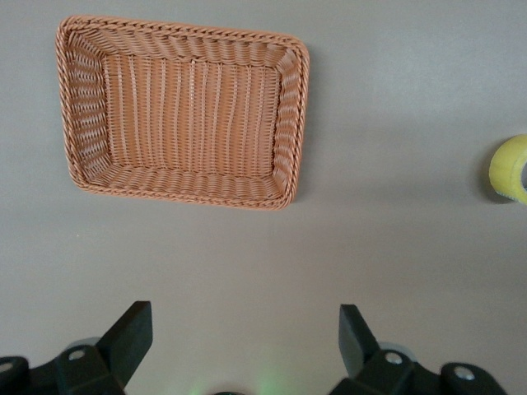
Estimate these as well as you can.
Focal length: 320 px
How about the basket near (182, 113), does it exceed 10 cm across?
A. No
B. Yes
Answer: B
